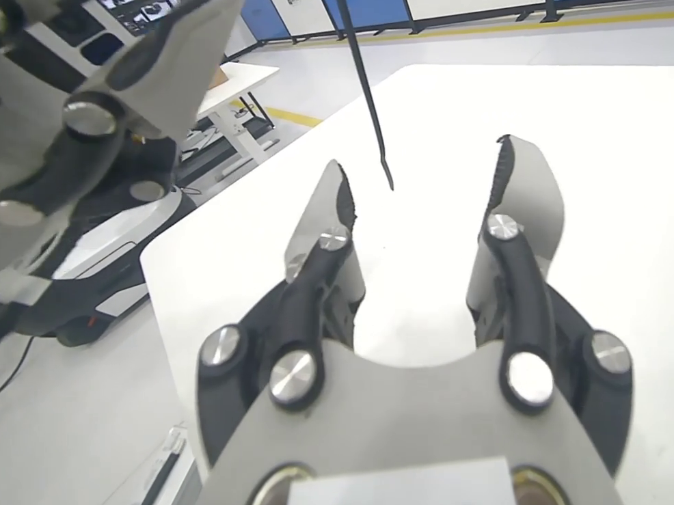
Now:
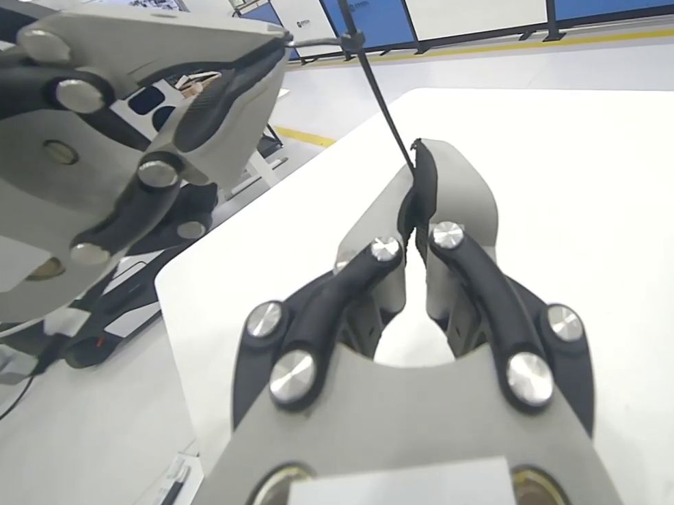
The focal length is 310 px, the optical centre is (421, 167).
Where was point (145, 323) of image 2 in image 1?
[137, 302]
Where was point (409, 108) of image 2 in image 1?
[402, 85]
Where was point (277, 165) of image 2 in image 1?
[269, 146]
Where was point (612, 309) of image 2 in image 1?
[607, 283]
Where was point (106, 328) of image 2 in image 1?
[98, 307]
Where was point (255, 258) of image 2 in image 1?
[244, 235]
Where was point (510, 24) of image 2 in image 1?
[508, 4]
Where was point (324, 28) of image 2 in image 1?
[315, 5]
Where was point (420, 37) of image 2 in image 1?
[415, 16]
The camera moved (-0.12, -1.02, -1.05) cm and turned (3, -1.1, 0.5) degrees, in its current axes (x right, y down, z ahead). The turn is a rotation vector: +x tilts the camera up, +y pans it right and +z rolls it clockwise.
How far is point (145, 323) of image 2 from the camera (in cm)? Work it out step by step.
In image 1: (137, 302)
Lens distortion: too large to triangulate
Estimated depth ≈ 127.7 cm
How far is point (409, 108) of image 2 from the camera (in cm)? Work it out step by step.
In image 1: (402, 85)
Lens distortion: small
With the camera's turn undone = (402, 85) rotated by (-3, 1.1, -0.5) degrees = (408, 102)
Parallax in y = 102 - 108 = -6 px, too small to triangulate
Estimated depth ≈ 61.7 cm
